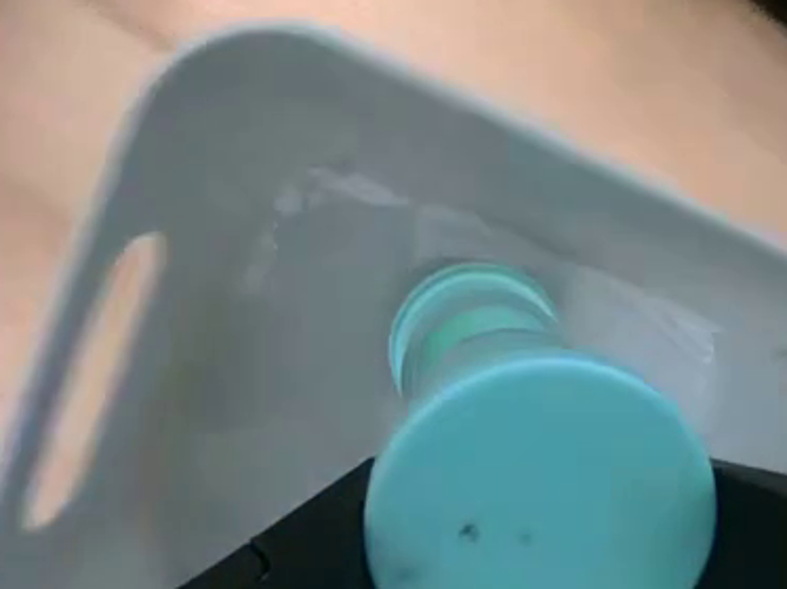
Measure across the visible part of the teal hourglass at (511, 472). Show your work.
Real size ~ 4.2 cm
Edge pixels: (380, 454), (714, 500)
Size in pixels = sqrt((714 - 380)**2 + (500 - 454)**2) = 337 px
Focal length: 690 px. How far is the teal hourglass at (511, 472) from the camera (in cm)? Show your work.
Depth = focal length * real size / size in pixels = 690 * 4.2 / 337 = 8.6 cm
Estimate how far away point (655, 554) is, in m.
0.09
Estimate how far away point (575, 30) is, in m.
0.18
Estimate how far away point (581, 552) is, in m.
0.09
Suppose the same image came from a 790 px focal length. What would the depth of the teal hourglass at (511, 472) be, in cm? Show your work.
Depth = focal length * real size / size in pixels = 790 * 4.2 / 337 = 9.8 cm
